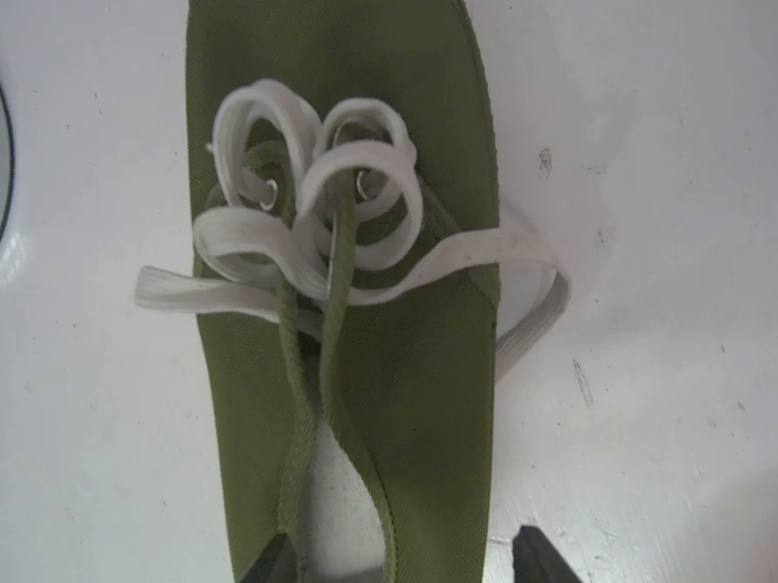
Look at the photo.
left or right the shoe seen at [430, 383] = right
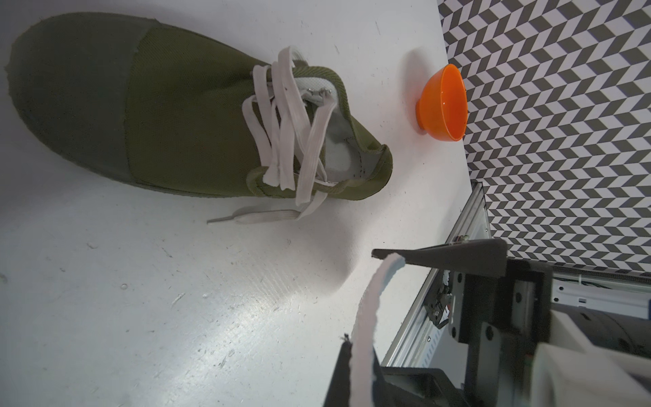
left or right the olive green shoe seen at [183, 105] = left
